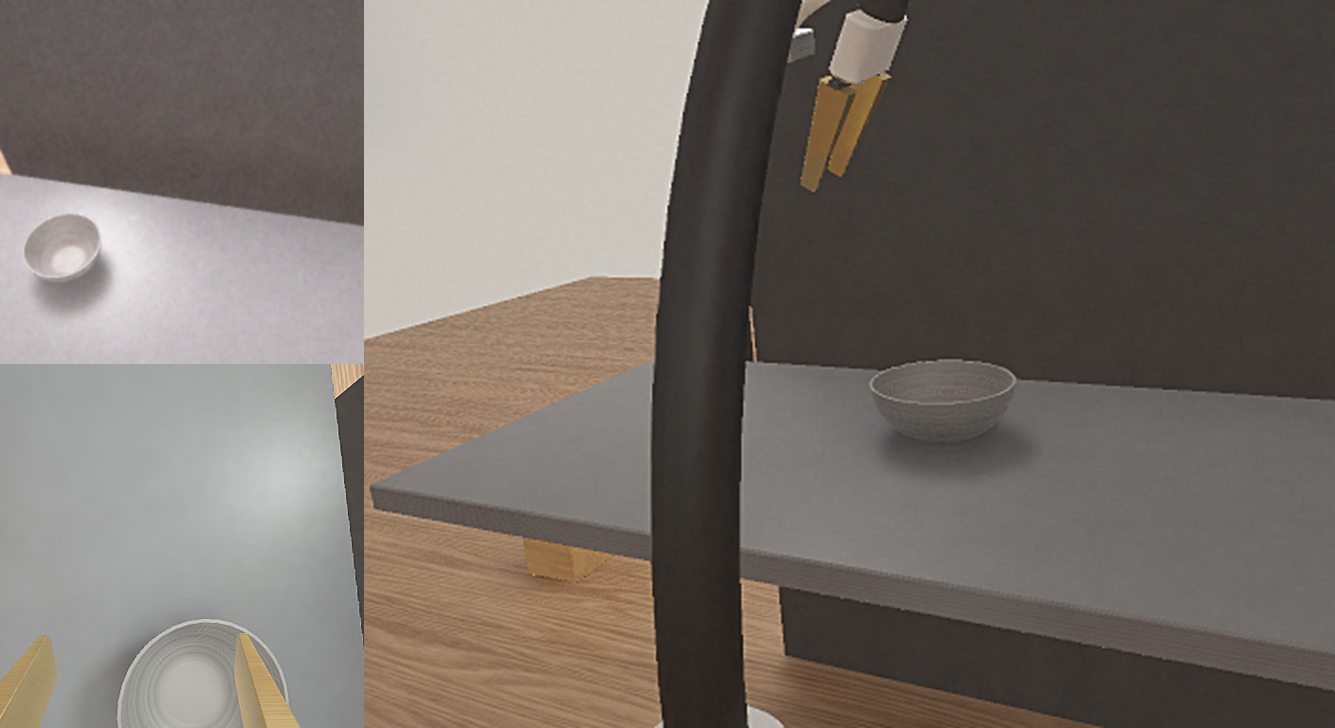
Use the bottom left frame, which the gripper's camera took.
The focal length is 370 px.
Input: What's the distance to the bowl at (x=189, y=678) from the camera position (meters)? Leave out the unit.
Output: 0.388
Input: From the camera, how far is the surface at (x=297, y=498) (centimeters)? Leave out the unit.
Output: 44.0
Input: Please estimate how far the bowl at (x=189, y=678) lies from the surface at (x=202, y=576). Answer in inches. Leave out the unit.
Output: 4.2
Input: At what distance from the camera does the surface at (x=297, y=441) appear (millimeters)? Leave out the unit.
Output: 448
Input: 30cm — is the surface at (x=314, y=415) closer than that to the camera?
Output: No
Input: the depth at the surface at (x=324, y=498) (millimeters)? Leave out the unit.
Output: 446
